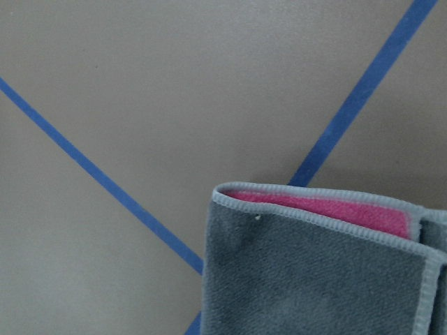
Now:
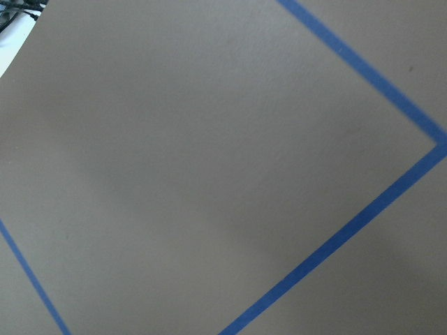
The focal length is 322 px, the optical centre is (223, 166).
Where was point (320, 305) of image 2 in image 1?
out of view
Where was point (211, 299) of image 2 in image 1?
[337, 33]
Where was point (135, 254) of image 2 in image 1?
[201, 31]
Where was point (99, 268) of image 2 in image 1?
[152, 78]
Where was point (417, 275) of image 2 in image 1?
out of view
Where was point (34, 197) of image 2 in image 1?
[52, 33]
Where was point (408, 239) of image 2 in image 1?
out of view
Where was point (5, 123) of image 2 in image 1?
out of view
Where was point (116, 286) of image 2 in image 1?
[182, 90]
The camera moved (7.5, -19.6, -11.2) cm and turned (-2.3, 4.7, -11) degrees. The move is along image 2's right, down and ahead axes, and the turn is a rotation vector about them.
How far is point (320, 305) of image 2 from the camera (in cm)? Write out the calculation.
Same point in image 1: out of view, so can't triangulate
Depth ~ 26.7 cm
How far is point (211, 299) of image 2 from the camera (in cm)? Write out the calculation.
Same point in image 1: (337, 33)
Lens distortion: small
Without the rotation = (337, 33) rotated by (2.3, -4.7, 11) degrees = (334, 43)
Shift in y = 43 - 299 = -256 px
Pixels from centre = 43 - 166 = -123 px
Depth = (focal length * move down - pixels from centre * move ahead) / shift = (322 * (-19.6) - (-123) * (-11.2)) / (-256) = (-6311.2 - 1377.6) / (-256) = -7688.8 / (-256) = 30.0 cm
